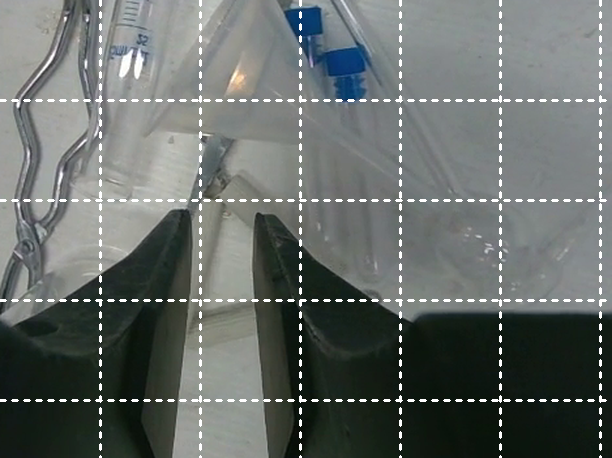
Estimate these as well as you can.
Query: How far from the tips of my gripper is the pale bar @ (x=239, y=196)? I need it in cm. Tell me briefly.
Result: Something like 6 cm.
